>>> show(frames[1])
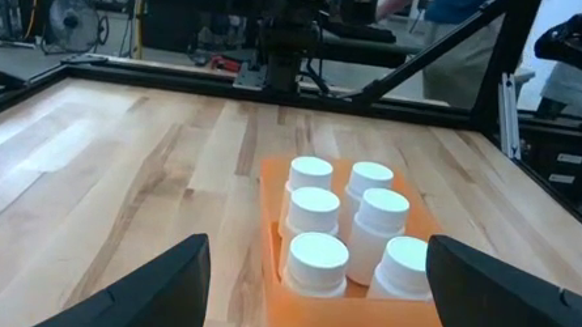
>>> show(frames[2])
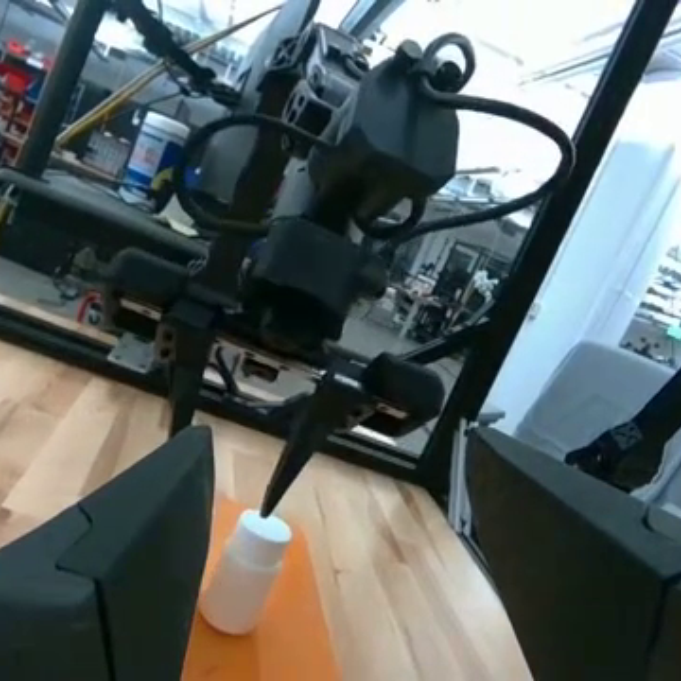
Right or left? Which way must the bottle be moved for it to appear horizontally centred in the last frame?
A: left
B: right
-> B
